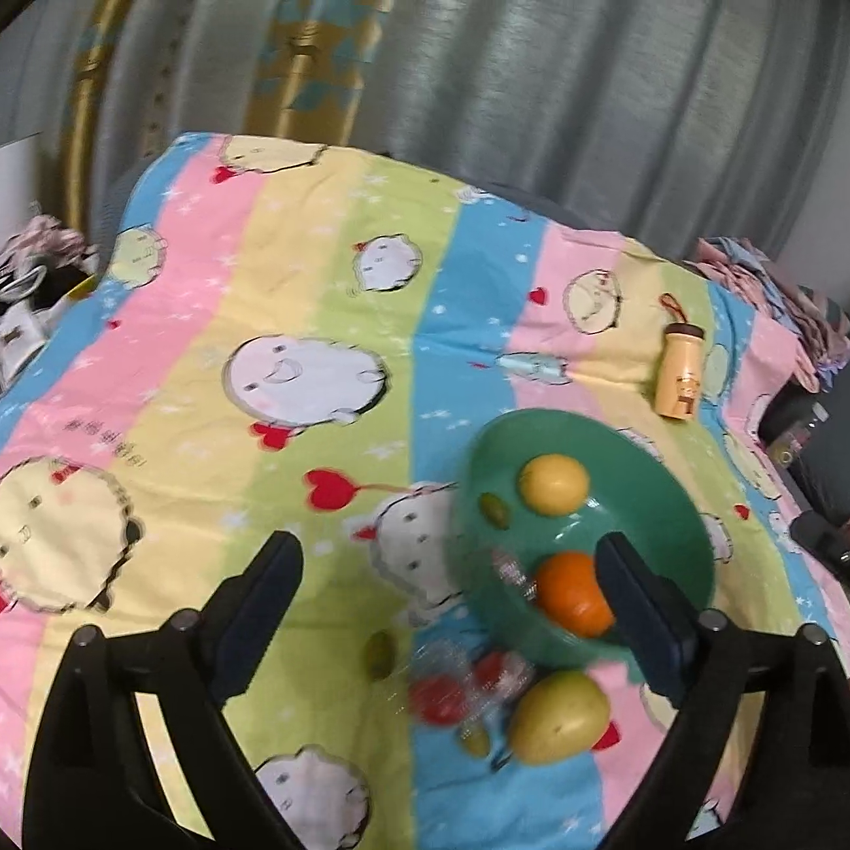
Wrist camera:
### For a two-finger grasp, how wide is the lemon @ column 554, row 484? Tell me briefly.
Best guess: 6.2 centimeters.

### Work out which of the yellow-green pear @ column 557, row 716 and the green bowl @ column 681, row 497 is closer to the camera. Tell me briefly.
The yellow-green pear is closer to the camera.

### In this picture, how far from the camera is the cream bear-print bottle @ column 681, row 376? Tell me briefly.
Roughly 50.5 centimeters.

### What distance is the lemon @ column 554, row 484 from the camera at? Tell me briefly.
Approximately 31.3 centimeters.

